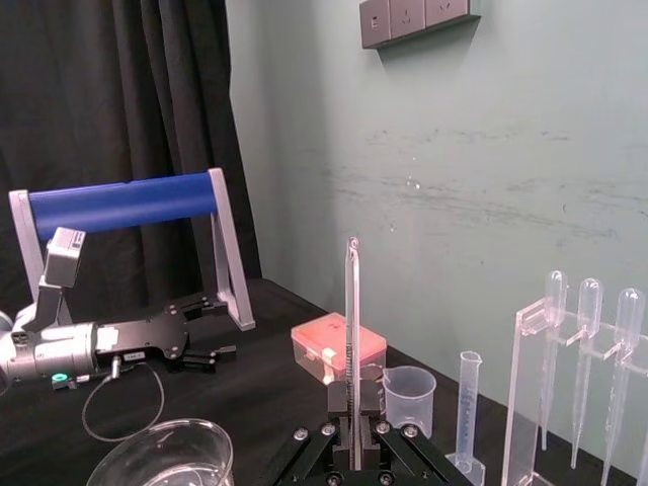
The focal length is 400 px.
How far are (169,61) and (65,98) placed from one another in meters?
0.415

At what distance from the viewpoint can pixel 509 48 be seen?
2.055ft

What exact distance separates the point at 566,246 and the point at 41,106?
1.331 m

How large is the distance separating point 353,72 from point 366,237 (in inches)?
15.74

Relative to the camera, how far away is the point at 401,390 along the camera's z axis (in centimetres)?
45.2

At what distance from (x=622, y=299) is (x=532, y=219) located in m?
0.447

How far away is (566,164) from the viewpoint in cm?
60.0

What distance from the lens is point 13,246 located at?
116.0 cm

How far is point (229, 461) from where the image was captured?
276 mm

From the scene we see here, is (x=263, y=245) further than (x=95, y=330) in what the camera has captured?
Yes

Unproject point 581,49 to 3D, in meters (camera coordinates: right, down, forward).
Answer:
(0.352, -0.279, 0.549)

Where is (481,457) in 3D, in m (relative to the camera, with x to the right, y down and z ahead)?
(0.157, 0.213, 0.406)

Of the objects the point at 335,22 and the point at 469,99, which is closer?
the point at 469,99

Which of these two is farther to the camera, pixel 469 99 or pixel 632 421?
pixel 469 99

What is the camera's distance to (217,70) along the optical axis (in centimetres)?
95.5

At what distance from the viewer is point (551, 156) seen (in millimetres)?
615

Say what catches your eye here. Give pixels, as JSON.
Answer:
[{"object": "thermometer", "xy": [352, 325]}]

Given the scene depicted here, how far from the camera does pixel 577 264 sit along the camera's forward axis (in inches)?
24.43
